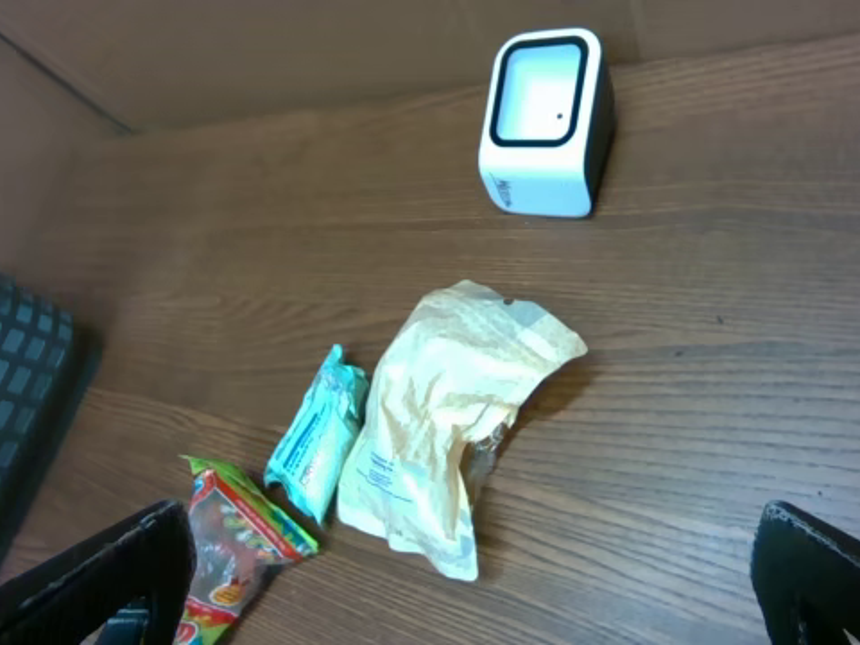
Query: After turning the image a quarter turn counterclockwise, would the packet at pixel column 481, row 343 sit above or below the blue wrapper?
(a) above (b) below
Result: (a) above
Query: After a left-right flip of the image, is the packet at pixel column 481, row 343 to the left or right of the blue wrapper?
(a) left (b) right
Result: (a) left
